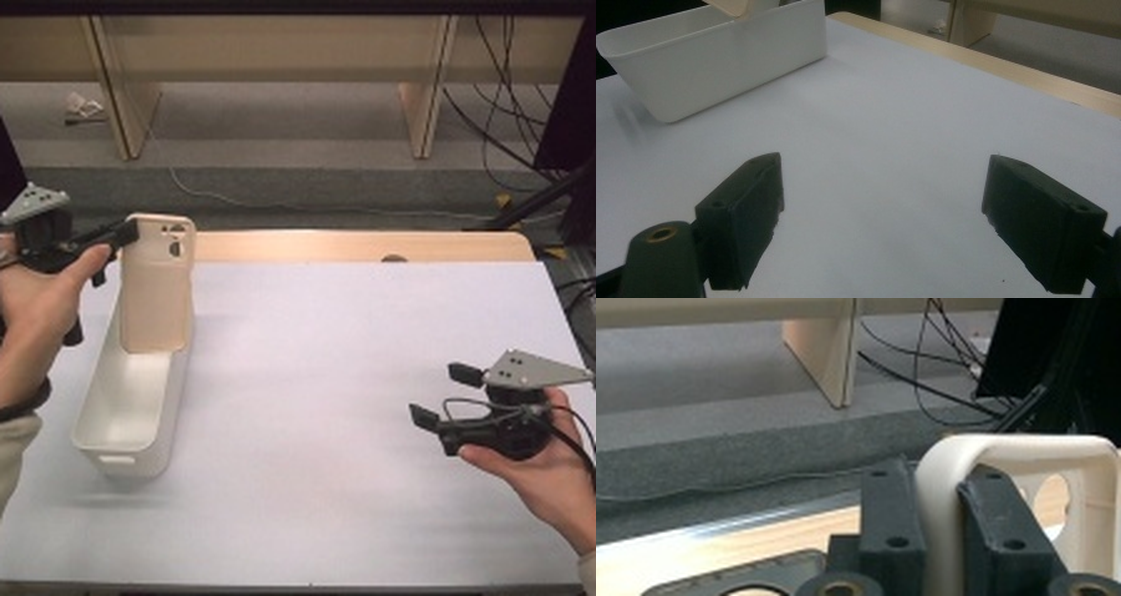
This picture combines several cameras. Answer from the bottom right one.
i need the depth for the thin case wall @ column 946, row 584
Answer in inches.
3.8 in

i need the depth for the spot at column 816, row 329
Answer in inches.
76.7 in

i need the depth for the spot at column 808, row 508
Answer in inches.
58.5 in

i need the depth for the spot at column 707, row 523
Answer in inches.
55.2 in

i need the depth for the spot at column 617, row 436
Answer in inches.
65.5 in

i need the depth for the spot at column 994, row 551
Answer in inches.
3.0 in

